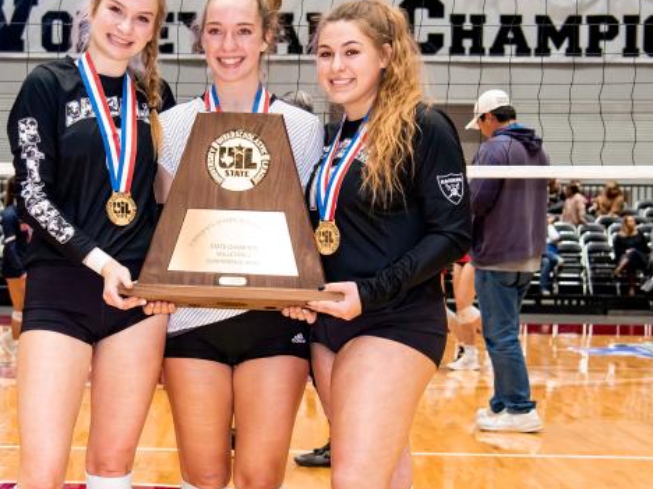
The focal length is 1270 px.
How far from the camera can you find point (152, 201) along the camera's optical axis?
3033mm

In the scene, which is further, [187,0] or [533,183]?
[187,0]

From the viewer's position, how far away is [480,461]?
6117 millimetres

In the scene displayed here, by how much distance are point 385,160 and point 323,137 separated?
1.07 ft

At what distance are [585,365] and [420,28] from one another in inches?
309

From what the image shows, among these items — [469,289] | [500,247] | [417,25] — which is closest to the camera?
[500,247]

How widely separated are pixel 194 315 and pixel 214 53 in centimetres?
62

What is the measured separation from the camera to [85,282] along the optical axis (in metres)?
2.92

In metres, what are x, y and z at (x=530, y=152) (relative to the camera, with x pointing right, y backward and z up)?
(1.09, -6.93, 0.49)

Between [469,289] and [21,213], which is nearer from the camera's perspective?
[21,213]

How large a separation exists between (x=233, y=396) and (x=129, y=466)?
304mm

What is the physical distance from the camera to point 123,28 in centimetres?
299

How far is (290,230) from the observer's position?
2.84m

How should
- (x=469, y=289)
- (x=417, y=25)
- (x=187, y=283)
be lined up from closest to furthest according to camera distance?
(x=187, y=283) → (x=469, y=289) → (x=417, y=25)

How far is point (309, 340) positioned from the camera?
9.98 feet

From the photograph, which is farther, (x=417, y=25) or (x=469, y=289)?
(x=417, y=25)

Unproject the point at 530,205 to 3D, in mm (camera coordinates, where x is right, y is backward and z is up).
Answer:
(1081, -6859, 205)

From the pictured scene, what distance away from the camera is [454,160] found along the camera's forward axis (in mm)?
2940

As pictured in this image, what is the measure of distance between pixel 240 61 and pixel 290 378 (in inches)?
29.8

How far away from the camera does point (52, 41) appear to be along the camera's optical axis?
1677 cm

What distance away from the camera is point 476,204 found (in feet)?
22.9

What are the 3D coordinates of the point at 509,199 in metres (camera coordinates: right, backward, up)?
(0.97, -6.87, 0.24)

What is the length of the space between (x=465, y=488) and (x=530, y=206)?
1921 millimetres
